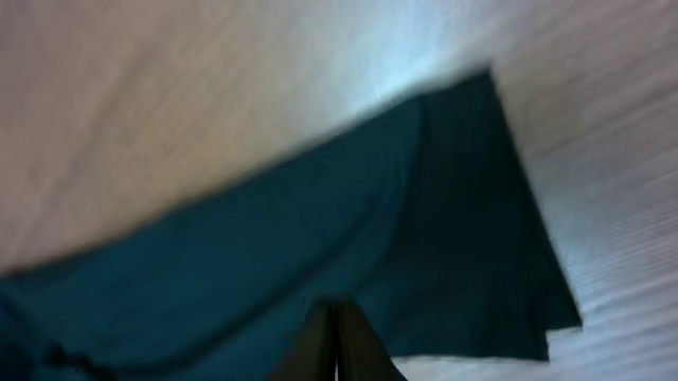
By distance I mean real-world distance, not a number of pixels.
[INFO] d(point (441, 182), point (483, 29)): 83 mm
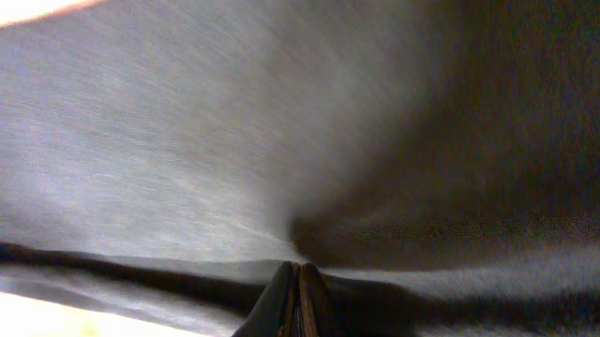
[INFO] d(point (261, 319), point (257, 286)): 68 mm
